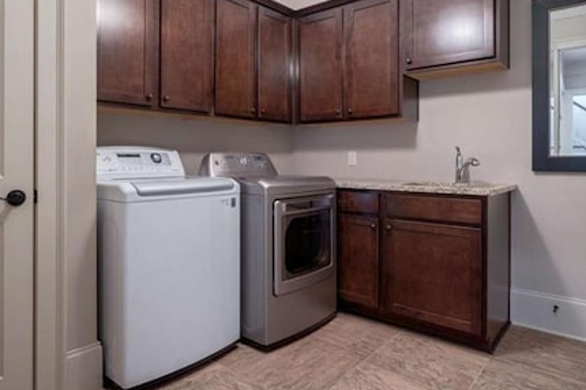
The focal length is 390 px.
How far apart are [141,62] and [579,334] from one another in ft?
9.92

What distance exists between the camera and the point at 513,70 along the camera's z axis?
2.52 meters

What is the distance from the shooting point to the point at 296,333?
246 cm

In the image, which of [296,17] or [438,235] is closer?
[438,235]

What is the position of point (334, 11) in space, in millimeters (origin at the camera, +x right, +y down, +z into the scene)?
(322, -1427, 2929)

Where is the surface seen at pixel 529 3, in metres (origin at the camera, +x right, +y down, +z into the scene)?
(1.51, -1.23, 2.42)

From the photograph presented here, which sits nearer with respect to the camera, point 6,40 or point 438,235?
point 6,40

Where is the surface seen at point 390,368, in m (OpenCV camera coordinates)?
(0.50, 0.88, 2.12)

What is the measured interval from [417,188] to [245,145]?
5.03 feet

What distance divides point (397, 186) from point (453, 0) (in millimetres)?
1227

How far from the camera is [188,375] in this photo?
6.80 ft

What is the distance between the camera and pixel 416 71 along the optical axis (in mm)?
2628

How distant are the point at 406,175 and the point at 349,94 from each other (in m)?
0.77

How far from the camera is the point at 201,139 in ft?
9.77

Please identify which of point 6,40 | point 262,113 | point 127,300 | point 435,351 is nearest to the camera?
point 6,40

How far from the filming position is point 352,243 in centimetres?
273

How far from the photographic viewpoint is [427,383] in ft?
6.53

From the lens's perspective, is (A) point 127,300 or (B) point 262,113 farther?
(B) point 262,113

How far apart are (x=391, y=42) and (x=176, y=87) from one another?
4.93ft

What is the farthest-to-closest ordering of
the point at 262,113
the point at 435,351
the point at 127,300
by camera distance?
1. the point at 262,113
2. the point at 435,351
3. the point at 127,300

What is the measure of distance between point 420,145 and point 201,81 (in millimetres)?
1675

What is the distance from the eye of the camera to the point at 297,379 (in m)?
2.03

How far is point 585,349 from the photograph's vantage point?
232 centimetres
